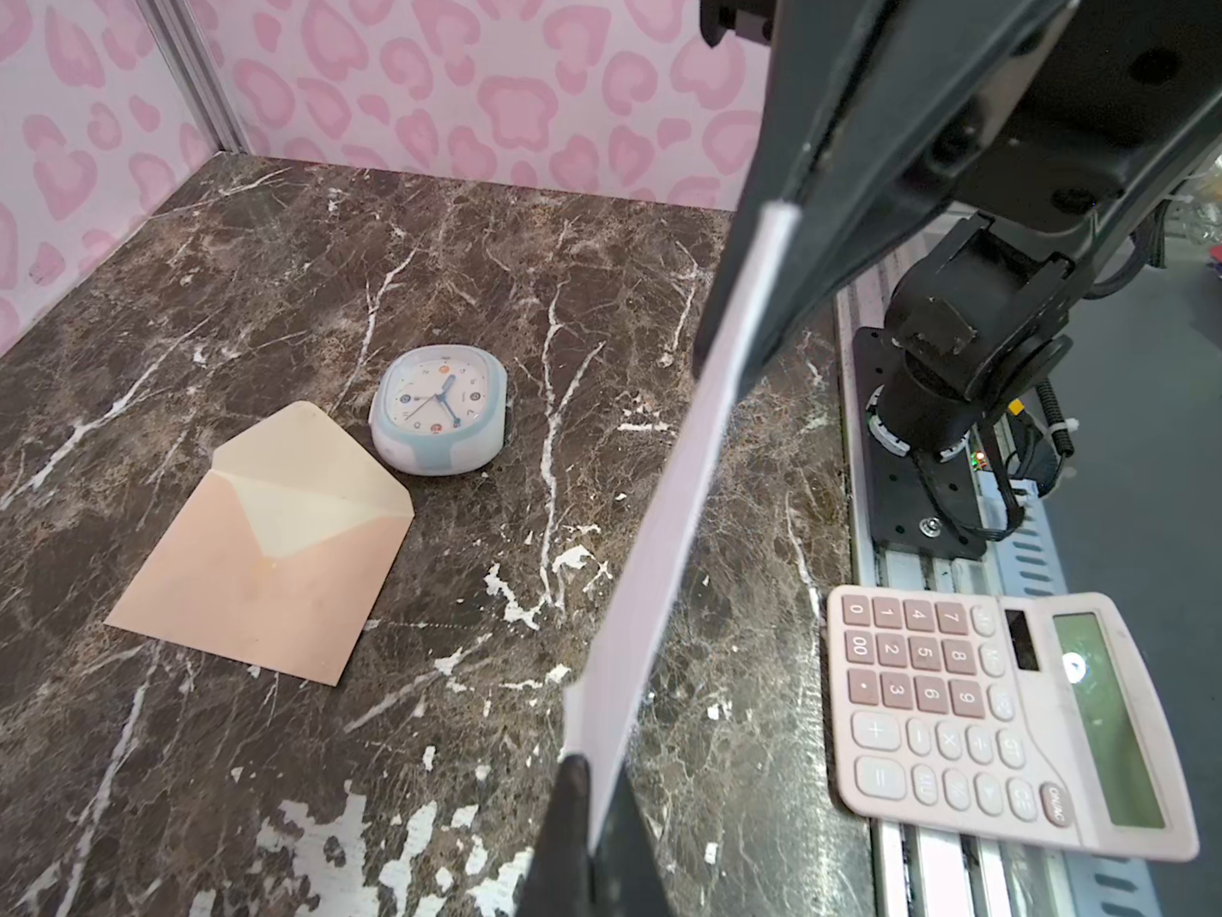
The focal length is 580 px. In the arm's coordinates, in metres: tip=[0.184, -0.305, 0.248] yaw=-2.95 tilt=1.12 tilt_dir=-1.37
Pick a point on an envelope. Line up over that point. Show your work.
Envelope: at (258, 579)
Spot straight below the gripper: (591, 882)
Offset right in the picture ≈ -0.215 m
Offset up in the picture ≈ 0.154 m
Picture right, in the arm's axes = (cos(yaw), sin(yaw)) = (cos(-2.95), sin(-2.95)) = (-0.982, -0.190)
Picture up, in the arm's axes = (-sin(yaw), cos(yaw)) = (0.190, -0.982)
Move = offset right × picture right + offset up × picture up = -0.215 × (-0.982, -0.190) + 0.154 × (0.190, -0.982) = (0.240, -0.110) m
Target = tip + move = (0.184, -0.305) + (0.240, -0.110) = (0.424, -0.415) m
Length of the move = √(0.240² + (-0.110)²) = 0.264 m
Lined up to begin with (within 0.02 m)? 0.264 ≥ 0.02, so no
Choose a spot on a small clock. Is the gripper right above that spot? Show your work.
Small clock: at (441, 397)
Spot straight below the gripper: (591, 882)
Offset right in the picture ≈ -0.105 m
Offset up in the picture ≈ 0.268 m
Picture right, in the arm's axes = (cos(yaw), sin(yaw)) = (cos(-2.95), sin(-2.95)) = (-0.982, -0.190)
Picture up, in the arm's axes = (-sin(yaw), cos(yaw)) = (0.190, -0.982)
Move = offset right × picture right + offset up × picture up = -0.105 × (-0.982, -0.190) + 0.268 × (0.190, -0.982) = (0.154, -0.243) m
Target = tip + move = (0.184, -0.305) + (0.154, -0.243) = (0.338, -0.548) m
Length of the move = √(0.154² + (-0.243)²) = 0.288 m
Lined up (within 0.02 m)? 0.288 ≥ 0.02, so no
